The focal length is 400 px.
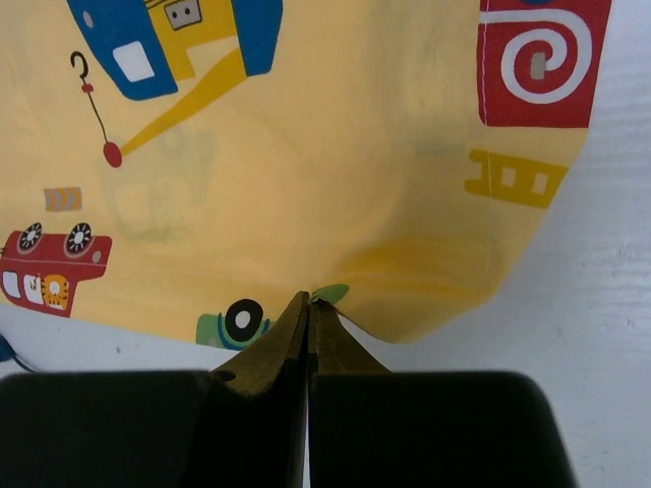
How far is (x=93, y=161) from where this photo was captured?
21.0 centimetres

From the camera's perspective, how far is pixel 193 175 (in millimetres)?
185

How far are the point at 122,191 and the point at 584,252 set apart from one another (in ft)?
0.682

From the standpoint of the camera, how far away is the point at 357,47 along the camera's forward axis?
0.432 feet

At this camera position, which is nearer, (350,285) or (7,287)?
(350,285)

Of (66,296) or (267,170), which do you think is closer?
(267,170)

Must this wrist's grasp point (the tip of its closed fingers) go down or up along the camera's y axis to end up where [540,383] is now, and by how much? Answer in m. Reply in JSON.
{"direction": "down", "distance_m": 0.033}

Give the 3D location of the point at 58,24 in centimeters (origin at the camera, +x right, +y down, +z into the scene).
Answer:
(-12.3, -10.1, 18.2)

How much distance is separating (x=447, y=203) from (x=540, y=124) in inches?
1.43

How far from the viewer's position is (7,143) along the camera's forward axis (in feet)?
0.753

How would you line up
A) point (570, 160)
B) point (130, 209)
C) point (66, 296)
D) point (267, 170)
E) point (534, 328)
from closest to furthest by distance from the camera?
point (570, 160), point (534, 328), point (267, 170), point (130, 209), point (66, 296)

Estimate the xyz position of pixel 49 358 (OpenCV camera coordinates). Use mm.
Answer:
(-228, 91, 325)

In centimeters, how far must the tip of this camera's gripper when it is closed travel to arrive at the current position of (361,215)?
3.6

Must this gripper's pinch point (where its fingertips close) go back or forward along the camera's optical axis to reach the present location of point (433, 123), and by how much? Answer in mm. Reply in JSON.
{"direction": "back", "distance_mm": 20}

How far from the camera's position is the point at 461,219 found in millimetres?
137

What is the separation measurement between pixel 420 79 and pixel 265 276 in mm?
104

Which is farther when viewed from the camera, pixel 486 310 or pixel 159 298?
pixel 159 298

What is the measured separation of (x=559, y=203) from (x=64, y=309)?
0.855 ft

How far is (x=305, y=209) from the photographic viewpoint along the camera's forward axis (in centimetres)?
16.5

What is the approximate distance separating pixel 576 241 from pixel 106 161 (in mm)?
213

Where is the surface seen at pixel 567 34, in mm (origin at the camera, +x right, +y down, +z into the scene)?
(65, -58, 108)

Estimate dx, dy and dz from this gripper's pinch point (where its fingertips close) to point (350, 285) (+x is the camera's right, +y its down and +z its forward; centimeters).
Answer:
(1.4, -0.4, 1.2)

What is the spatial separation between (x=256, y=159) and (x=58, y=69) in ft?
0.382

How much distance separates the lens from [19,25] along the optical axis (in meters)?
0.191

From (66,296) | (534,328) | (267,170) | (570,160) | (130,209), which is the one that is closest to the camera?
(570,160)

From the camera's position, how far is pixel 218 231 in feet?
0.619

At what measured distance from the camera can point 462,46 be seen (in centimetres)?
11.9
